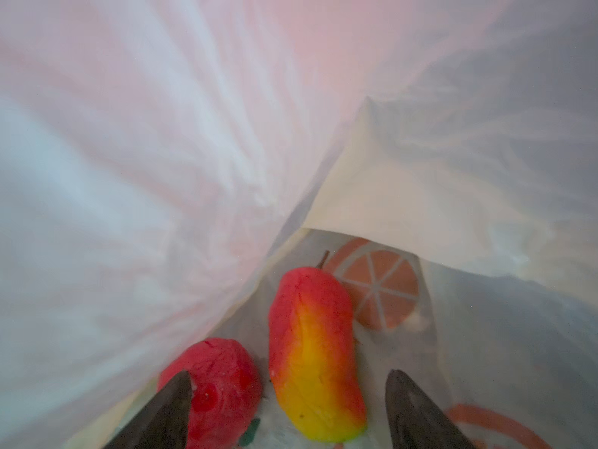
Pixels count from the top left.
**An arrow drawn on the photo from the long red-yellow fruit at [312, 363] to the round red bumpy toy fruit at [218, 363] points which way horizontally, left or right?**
Left

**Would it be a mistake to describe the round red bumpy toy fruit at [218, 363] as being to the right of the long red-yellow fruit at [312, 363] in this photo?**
Yes

